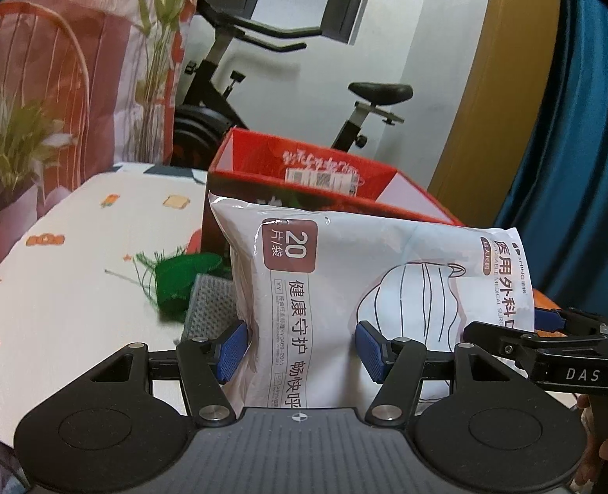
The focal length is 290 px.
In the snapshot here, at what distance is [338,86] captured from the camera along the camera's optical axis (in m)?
1.20

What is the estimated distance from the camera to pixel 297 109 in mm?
1231

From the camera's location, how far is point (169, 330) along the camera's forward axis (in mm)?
244

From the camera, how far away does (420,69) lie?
1.03 m

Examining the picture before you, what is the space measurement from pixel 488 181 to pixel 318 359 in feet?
3.26

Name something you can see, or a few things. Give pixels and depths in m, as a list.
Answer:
- table (71, 287): 0.237 m
- mask packet (345, 291): 0.151 m

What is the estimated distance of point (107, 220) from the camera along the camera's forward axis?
1.160 feet

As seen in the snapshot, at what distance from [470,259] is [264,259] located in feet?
0.46

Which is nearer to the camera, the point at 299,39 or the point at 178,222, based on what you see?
the point at 178,222

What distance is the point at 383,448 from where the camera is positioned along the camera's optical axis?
0.154 feet

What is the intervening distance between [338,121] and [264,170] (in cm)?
96.1

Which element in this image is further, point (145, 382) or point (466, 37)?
point (466, 37)

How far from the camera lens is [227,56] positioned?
106.5cm

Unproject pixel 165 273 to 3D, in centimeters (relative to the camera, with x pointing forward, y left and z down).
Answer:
(24.7, 12.7, 2.4)

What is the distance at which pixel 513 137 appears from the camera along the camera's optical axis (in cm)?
76.4

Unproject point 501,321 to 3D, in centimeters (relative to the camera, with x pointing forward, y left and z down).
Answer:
(17.6, -14.7, 5.4)

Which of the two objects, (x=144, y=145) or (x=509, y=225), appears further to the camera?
(x=509, y=225)
